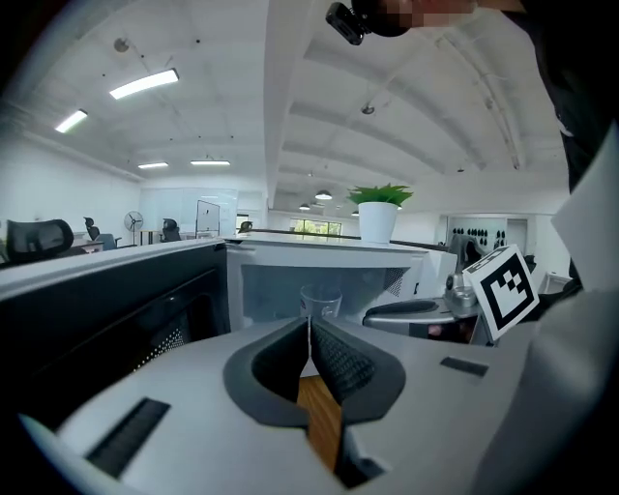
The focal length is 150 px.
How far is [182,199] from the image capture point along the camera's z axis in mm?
4418

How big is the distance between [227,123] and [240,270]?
490.2 centimetres

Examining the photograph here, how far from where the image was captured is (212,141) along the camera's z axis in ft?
12.128

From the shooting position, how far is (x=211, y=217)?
4602 mm

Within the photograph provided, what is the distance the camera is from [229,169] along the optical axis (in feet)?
16.271

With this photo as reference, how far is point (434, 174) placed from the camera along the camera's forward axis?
4.503m

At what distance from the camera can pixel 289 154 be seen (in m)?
4.565

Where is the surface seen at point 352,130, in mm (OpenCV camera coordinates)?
(1122, -3008, 3147)

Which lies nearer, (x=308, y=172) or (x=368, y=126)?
(x=368, y=126)

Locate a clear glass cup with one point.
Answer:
(321, 300)

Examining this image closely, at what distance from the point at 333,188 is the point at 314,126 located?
3.741 m

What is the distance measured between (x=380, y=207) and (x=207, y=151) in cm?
637.3

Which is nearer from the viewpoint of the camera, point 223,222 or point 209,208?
point 209,208

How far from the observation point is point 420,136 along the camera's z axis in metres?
2.906

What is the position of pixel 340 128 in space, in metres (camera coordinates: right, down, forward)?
(0.844, -3.145, 3.256)

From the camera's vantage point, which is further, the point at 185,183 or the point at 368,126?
the point at 185,183

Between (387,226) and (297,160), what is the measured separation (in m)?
5.506

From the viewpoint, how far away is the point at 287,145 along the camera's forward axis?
424.0 cm
